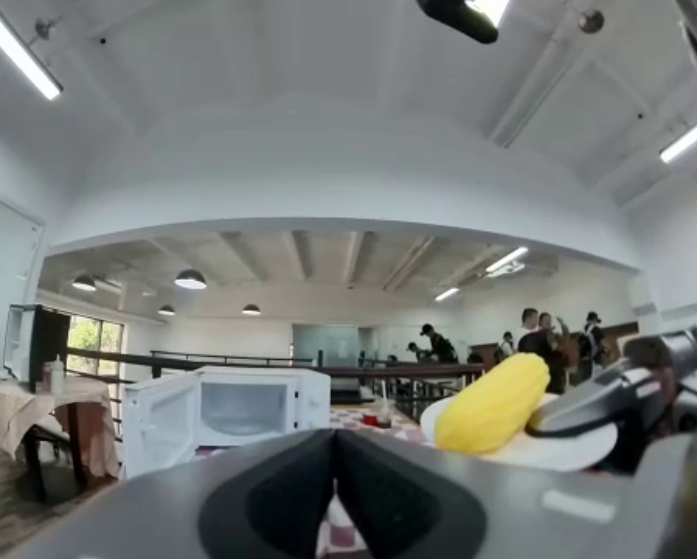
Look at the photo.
point (253,319) further from lens than point (374,104)
Format: JSON
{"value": true}
Point (222,107) — depth, in metres? A rough figure will do. Format: JSON
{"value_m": 2.1}
From point (222,107), how far is point (171,272), in metres? A rough figure will do. Format: JSON
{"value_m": 3.8}
What is the distance between point (253,319) and point (382,326), measured point to point, in metres? A rough figure will do. Format: JSON
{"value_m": 2.7}
Next, the distance between point (374,104) and point (412,288). Use metres. A rough figure will do. Format: JSON
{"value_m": 3.6}
Can you tell how far point (457,306) is from the camera, in metres? A rough figure will do. Format: JSON
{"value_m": 5.0}
Quick one: depth of point (171,272), in metres? A rough figure will do. Format: JSON
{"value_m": 4.3}
I'd like the distance from the camera to point (382,326). Use metres. A rough figure will do. Format: JSON
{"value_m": 4.8}
